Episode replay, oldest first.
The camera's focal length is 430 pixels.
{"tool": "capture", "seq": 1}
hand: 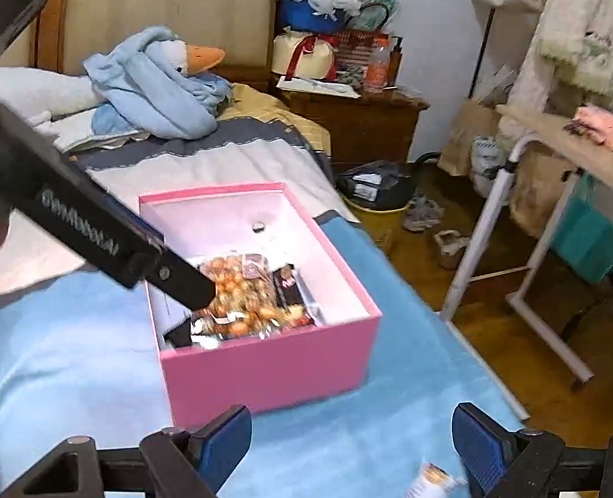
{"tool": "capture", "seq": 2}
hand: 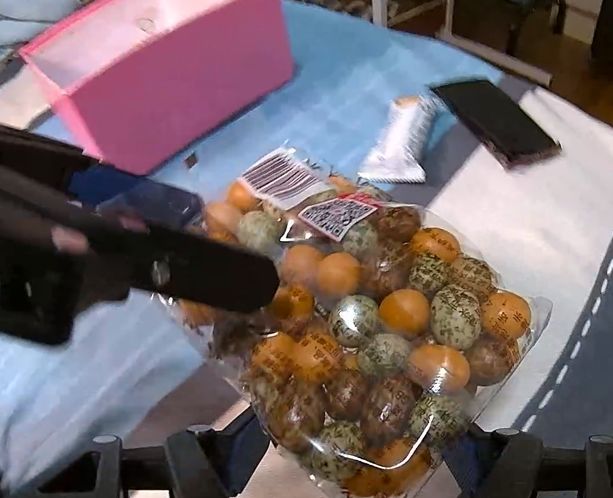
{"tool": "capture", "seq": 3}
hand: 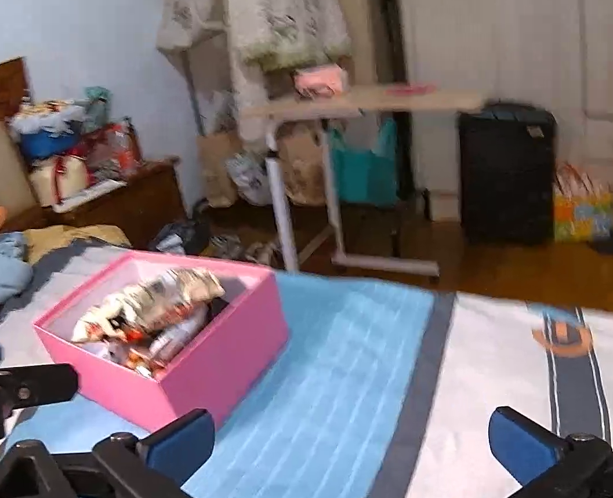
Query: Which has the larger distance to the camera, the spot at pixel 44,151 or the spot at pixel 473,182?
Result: the spot at pixel 473,182
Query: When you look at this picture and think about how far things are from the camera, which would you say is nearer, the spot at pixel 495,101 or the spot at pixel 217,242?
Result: the spot at pixel 495,101
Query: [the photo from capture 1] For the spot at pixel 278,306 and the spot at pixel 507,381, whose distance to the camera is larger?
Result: the spot at pixel 507,381
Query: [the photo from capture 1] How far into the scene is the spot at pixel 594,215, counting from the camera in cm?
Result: around 111.1 centimeters
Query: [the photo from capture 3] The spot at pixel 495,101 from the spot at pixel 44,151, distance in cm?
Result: around 158.6 centimeters
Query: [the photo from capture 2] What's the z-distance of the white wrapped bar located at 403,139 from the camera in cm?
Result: around 31.3 centimeters
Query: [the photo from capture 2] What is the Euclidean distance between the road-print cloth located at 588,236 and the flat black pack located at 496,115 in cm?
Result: around 13.4 centimeters
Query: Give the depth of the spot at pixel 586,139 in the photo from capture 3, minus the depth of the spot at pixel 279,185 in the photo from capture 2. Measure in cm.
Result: 125.0 centimeters
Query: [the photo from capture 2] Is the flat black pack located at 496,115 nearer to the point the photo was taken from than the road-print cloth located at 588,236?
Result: no
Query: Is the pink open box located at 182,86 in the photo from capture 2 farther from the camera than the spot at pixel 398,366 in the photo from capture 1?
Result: no
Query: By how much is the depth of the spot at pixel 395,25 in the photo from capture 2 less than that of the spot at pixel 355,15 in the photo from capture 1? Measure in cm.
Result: 21.6 centimeters
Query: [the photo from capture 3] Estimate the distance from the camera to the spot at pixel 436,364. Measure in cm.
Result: around 46.2 centimeters
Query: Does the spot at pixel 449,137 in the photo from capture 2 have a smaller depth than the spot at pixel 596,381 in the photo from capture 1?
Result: yes
